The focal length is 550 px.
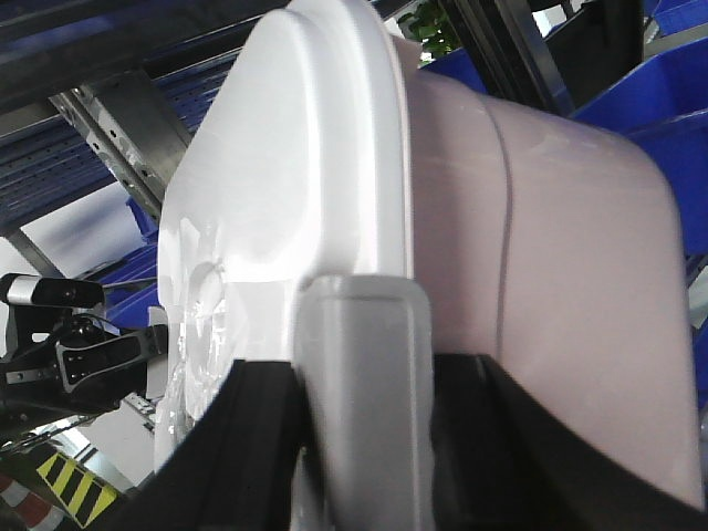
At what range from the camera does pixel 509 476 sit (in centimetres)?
7.8

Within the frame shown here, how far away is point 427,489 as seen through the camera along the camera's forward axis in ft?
0.30

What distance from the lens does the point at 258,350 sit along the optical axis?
13.7 cm

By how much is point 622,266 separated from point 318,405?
0.327ft

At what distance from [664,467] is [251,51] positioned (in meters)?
0.16

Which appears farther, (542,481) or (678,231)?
(678,231)

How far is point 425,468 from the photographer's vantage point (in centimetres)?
9.2

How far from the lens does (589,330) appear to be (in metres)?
0.14

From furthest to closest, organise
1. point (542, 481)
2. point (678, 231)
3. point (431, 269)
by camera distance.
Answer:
point (678, 231), point (431, 269), point (542, 481)

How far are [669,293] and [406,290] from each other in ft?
0.34

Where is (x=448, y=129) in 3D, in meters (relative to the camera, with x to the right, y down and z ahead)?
(0.023, -0.028, 0.136)

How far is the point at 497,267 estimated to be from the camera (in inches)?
5.30

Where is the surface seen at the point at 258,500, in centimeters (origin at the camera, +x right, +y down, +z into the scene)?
(-1.2, 3.2, 7.0)

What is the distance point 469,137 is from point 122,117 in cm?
49.3

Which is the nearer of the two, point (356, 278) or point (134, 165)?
point (356, 278)

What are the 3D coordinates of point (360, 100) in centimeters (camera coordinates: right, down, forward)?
(0.1, -3.1, 11.9)

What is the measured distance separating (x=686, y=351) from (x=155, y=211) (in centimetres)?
48.4

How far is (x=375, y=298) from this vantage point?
0.09 metres

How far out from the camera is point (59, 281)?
437 mm

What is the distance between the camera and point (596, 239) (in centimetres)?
14.9

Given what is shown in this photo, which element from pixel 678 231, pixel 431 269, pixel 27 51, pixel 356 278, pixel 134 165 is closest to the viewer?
pixel 356 278

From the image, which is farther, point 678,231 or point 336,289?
point 678,231
